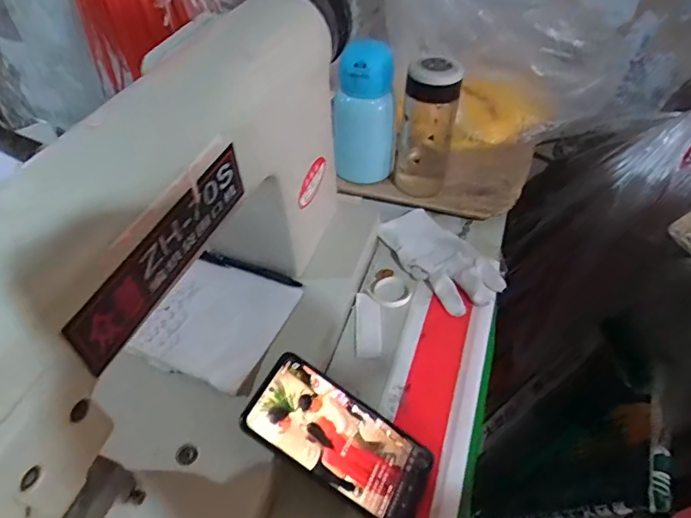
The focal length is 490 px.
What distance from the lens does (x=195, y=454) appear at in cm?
40.2

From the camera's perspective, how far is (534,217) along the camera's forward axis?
1.024m

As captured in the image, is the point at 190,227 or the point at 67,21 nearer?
the point at 190,227

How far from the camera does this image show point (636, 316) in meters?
0.805

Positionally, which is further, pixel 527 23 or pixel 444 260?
pixel 527 23

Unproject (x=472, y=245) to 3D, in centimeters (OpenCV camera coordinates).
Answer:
(16.3, -1.7, 62.8)

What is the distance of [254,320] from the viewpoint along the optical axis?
48.8 cm

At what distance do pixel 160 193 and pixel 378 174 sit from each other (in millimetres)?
428

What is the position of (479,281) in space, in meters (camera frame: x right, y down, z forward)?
(0.156, 0.027, 0.571)

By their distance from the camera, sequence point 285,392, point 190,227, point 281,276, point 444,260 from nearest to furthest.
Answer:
point 190,227, point 285,392, point 281,276, point 444,260

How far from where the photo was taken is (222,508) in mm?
377

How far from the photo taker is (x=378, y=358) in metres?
0.519

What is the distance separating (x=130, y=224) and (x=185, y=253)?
5.7 centimetres

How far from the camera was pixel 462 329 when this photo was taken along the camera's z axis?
544 mm

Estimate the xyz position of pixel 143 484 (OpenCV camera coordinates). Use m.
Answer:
(-0.157, 0.175, 0.381)

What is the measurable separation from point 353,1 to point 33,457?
2.874ft

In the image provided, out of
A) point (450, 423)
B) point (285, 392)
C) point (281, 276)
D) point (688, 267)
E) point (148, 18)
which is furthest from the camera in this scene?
point (148, 18)

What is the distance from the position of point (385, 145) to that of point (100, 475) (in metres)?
0.493

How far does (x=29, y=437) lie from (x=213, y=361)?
0.778 feet

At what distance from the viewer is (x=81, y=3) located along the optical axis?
0.866 m

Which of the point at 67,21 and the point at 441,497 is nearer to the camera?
the point at 441,497

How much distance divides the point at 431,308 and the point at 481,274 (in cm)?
7.5

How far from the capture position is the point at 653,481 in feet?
2.302
